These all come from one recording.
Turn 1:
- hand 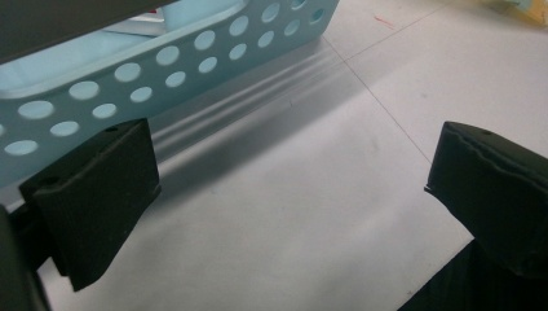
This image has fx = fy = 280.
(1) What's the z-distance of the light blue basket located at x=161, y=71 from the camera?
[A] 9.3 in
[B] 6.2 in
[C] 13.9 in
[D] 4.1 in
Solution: [D] 4.1 in
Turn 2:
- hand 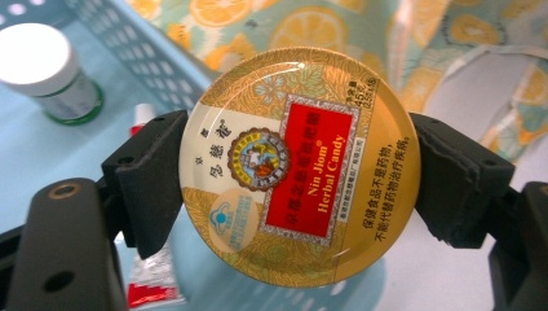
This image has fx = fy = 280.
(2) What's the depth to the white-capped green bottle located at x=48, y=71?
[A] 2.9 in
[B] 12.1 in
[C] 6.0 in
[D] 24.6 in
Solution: [C] 6.0 in
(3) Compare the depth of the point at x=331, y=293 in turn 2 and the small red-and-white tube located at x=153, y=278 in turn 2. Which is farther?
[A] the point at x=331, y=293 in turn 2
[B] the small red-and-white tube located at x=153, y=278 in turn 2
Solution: [A] the point at x=331, y=293 in turn 2
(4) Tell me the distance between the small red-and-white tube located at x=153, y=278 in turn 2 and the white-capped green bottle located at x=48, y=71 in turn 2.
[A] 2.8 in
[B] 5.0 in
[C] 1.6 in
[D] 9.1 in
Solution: [B] 5.0 in
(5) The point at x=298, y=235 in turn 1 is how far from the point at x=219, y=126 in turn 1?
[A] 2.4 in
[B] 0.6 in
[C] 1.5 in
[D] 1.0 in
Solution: [A] 2.4 in
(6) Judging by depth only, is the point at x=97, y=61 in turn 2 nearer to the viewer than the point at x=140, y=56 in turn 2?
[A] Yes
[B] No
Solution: [B] No
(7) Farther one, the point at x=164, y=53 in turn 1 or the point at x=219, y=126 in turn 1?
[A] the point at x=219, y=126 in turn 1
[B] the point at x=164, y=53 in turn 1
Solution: [A] the point at x=219, y=126 in turn 1
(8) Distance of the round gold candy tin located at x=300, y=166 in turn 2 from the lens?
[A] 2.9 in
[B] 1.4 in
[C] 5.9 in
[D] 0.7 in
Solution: [A] 2.9 in
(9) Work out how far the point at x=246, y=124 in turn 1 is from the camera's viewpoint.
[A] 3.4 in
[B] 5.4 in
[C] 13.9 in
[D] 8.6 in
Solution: [B] 5.4 in
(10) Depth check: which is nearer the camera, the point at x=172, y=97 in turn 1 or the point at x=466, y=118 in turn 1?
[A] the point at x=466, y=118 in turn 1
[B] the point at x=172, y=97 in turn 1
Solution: [B] the point at x=172, y=97 in turn 1
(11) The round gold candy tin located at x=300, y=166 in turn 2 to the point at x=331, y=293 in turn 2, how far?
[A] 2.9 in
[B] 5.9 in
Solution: [B] 5.9 in
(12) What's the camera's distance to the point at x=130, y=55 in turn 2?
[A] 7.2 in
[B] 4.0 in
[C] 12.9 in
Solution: [A] 7.2 in
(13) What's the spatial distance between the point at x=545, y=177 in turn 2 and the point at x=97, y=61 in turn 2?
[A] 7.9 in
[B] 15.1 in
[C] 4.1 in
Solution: [B] 15.1 in
